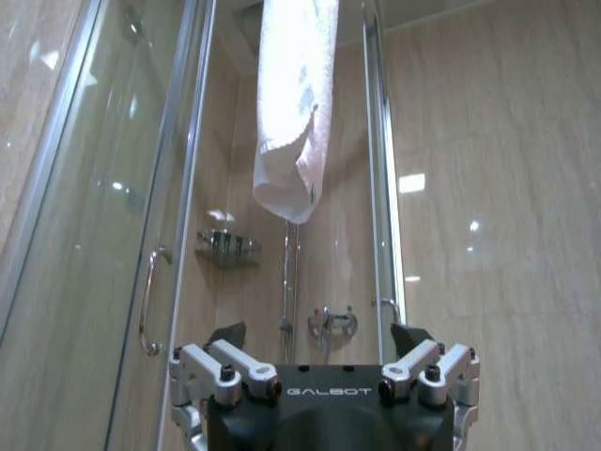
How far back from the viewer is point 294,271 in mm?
1392

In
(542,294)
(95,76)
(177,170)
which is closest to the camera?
(177,170)

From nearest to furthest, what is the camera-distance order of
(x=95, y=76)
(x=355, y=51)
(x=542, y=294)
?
1. (x=95, y=76)
2. (x=542, y=294)
3. (x=355, y=51)

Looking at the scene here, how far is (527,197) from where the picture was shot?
115.3 centimetres

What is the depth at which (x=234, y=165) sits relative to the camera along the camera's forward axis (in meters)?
1.672

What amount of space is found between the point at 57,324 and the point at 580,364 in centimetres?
143.9

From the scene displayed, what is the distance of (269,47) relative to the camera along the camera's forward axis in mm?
611

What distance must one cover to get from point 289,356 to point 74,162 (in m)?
0.908

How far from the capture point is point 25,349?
646 millimetres

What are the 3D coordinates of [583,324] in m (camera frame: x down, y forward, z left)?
(0.230, 0.981, -0.910)

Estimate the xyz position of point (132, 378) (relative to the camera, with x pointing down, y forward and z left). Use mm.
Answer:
(192, 526, 294)

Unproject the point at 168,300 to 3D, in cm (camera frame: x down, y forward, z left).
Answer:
(9.9, 57.2, 25.2)

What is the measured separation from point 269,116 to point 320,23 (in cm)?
24.0

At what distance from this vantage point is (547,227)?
1100mm

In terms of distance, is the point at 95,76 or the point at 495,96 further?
the point at 495,96

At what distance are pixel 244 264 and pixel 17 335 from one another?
90.4 cm

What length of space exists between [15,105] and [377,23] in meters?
1.151

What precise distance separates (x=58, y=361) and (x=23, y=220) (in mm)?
305

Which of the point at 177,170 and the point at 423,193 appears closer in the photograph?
the point at 177,170

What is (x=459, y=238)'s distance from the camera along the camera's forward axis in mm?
1188

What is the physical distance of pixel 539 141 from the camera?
1.202m

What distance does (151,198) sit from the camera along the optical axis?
622 mm
